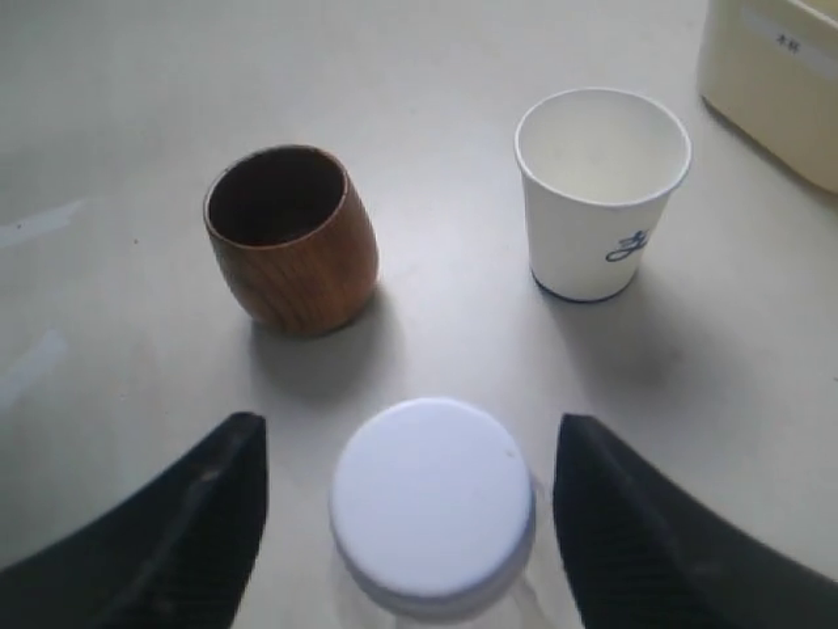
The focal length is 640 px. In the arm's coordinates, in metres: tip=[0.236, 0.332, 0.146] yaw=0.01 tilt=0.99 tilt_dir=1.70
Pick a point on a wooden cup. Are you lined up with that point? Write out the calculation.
Wooden cup: at (290, 228)
Spot straight below the gripper: (474, 613)
Offset right in the picture ≈ -0.088 m
Offset up in the picture ≈ 0.181 m
Picture right, in the arm's axes = (cos(yaw), sin(yaw)) = (cos(0.01), sin(0.01)) = (1.000, 0.010)
Picture up, in the arm's axes = (-sin(yaw), cos(yaw)) = (-0.010, 1.000)
Move = offset right × picture right + offset up × picture up = -0.088 × (1.000, 0.010) + 0.181 × (-0.010, 1.000) = (-0.090, 0.180) m
Target = tip + move = (0.236, 0.332) + (-0.090, 0.180) = (0.146, 0.512) m
Distance to move = √((-0.090)² + 0.180²) = 0.201 m
Lined up (within 0.02 m)? 0.201 ≥ 0.02, so no
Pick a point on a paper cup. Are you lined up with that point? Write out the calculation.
Paper cup: at (604, 156)
Spot straight below the gripper: (474, 613)
Offset right in the picture ≈ 0.076 m
Offset up in the picture ≈ 0.196 m
Picture right, in the arm's axes = (cos(yaw), sin(yaw)) = (cos(0.01), sin(0.01)) = (1.000, 0.010)
Picture up, in the arm's axes = (-sin(yaw), cos(yaw)) = (-0.010, 1.000)
Move = offset right × picture right + offset up × picture up = 0.076 × (1.000, 0.010) + 0.196 × (-0.010, 1.000) = (0.074, 0.197) m
Target = tip + move = (0.236, 0.332) + (0.074, 0.197) = (0.310, 0.529) m
Distance to move = √(0.074² + 0.197²) = 0.210 m
Lined up (within 0.02 m)? 0.210 ≥ 0.02, so no
